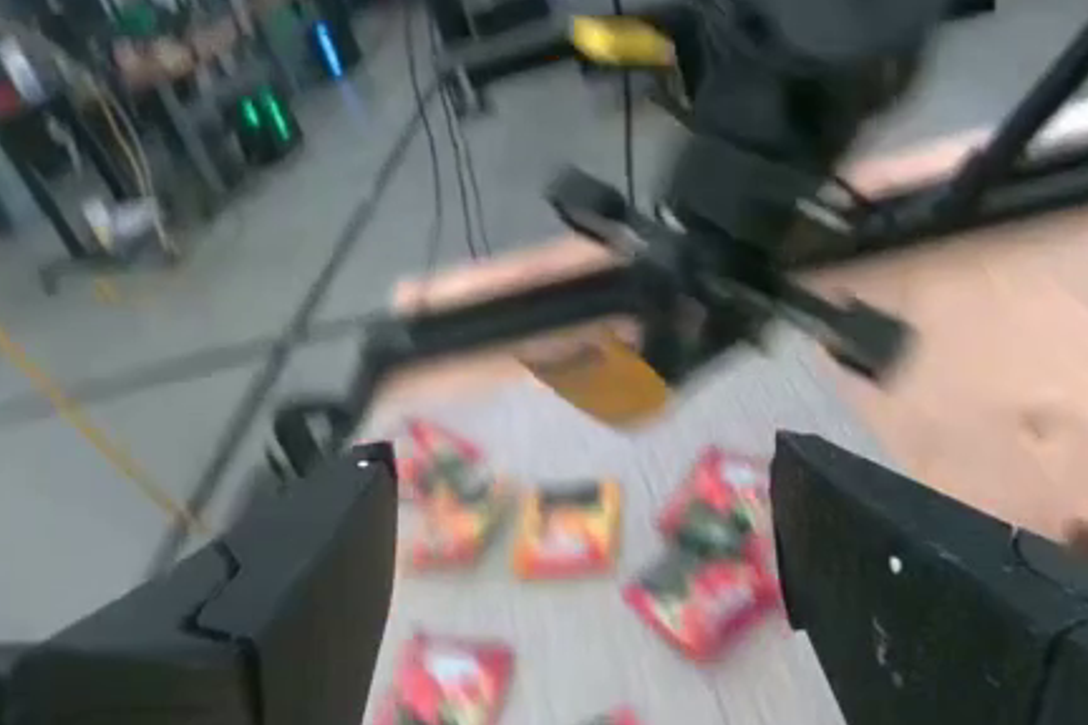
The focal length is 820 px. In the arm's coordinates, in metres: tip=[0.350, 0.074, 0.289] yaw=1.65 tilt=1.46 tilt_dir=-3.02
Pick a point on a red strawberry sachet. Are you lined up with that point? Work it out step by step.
Red strawberry sachet: at (452, 683)
Spot straight below the gripper: below the image
Error right in the image ~ -0.137 m
Error up in the image ~ 0.215 m
Image right, in the arm's axes = (cos(yaw), sin(yaw)) = (cos(1.65), sin(1.65)) = (-0.079, 0.997)
Image up, in the arm's axes = (-sin(yaw), cos(yaw)) = (-0.997, -0.079)
Move = error right * image right + error up * image up = -0.137 * (-0.079, 0.997) + 0.215 * (-0.997, -0.079) = (-0.204, -0.154) m
New position = tip + move = (0.350, 0.074) + (-0.204, -0.154) = (0.146, -0.080) m
Length of the move = sqrt((-0.204)**2 + (-0.154)**2) = 0.256 m
Lined up (within 0.02 m)? 0.256 >= 0.02, so no
